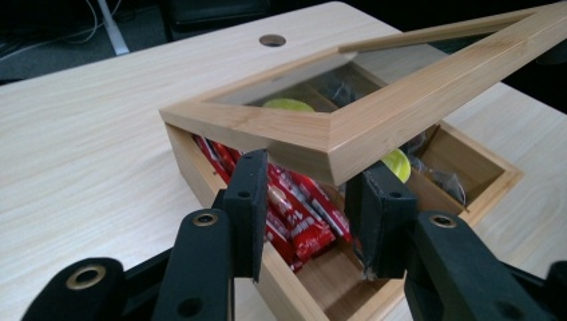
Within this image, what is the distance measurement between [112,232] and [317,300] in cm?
19.8

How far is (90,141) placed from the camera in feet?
1.137

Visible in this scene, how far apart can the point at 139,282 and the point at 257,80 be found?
0.278 m

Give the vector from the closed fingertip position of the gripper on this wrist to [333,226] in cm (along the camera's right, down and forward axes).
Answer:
(2.7, 4.1, 10.0)

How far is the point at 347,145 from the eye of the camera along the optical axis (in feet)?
0.275

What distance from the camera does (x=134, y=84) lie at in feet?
1.389

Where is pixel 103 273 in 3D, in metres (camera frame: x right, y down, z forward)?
(-0.035, 0.022, 0.056)

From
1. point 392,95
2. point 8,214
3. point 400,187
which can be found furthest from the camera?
point 8,214

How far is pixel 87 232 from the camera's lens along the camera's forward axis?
0.891 feet

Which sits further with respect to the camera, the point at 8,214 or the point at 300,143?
the point at 8,214

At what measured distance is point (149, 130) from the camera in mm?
363

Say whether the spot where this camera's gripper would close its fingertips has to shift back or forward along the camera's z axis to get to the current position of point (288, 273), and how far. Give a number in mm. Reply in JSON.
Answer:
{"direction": "forward", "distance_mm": 69}

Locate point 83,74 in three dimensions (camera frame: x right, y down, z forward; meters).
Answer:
(-0.302, -0.131, 0.435)

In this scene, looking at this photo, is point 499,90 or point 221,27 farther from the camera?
point 221,27

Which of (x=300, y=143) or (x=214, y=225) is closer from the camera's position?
(x=214, y=225)

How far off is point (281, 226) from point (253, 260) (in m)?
0.135

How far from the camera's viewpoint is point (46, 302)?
0.163 feet

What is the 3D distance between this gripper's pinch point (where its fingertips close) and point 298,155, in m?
0.022

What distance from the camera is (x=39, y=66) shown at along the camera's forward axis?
5.021 ft

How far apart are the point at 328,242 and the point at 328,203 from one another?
34 millimetres

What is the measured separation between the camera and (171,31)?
112.4cm

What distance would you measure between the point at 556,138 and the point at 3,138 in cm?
71.0

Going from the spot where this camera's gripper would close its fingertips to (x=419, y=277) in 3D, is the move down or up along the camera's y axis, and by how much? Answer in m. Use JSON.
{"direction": "down", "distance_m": 0.021}

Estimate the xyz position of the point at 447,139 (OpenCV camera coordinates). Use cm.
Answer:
(16.0, -2.1, 28.3)

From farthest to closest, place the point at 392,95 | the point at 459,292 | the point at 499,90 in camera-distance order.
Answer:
the point at 499,90, the point at 392,95, the point at 459,292

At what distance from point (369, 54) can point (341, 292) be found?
0.772ft

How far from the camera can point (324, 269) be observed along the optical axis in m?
0.255
